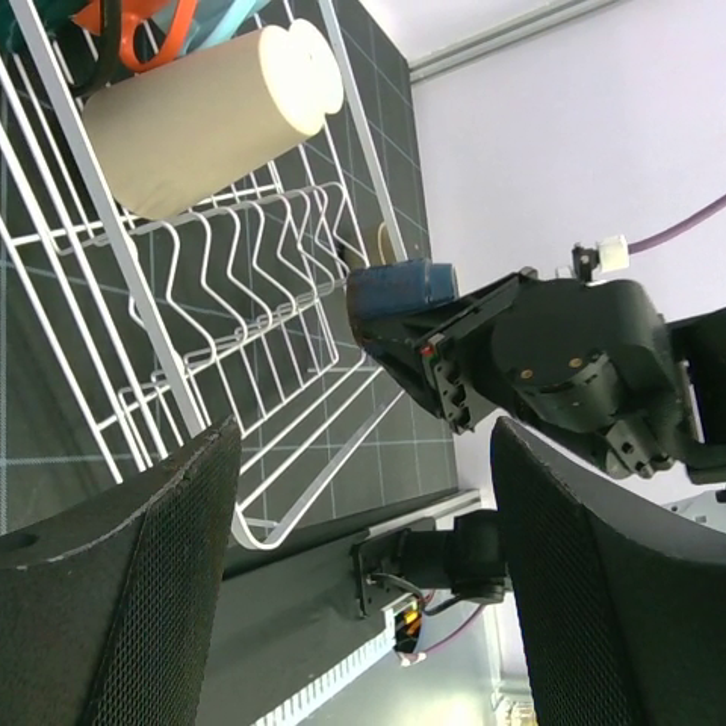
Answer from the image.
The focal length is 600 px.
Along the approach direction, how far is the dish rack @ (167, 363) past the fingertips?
93mm

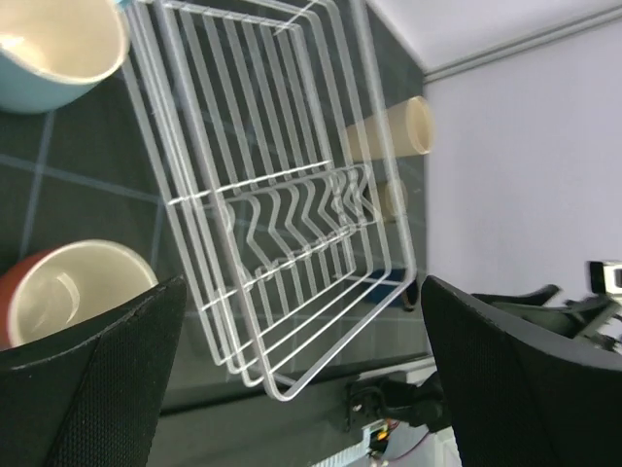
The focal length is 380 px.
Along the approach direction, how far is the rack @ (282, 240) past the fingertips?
236mm

